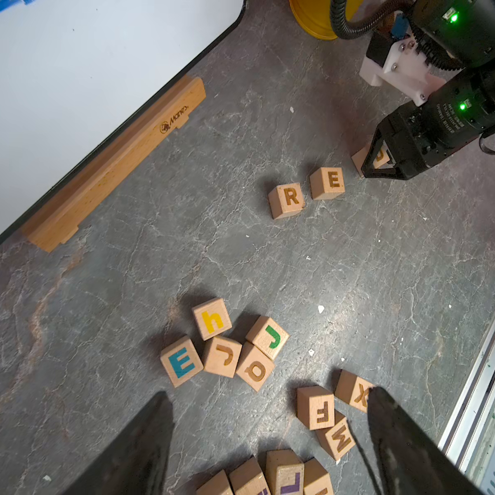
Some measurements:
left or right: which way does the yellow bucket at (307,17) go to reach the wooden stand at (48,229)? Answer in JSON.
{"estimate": "left"}
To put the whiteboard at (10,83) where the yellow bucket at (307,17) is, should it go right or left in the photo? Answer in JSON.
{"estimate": "right"}
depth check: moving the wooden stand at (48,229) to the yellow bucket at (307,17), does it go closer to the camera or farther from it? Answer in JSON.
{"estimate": "farther"}
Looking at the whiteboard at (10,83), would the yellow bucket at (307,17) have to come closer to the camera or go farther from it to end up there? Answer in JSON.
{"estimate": "closer"}
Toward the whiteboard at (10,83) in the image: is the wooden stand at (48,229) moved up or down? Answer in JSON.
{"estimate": "up"}
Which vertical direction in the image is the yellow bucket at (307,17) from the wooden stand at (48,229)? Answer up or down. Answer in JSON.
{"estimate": "up"}
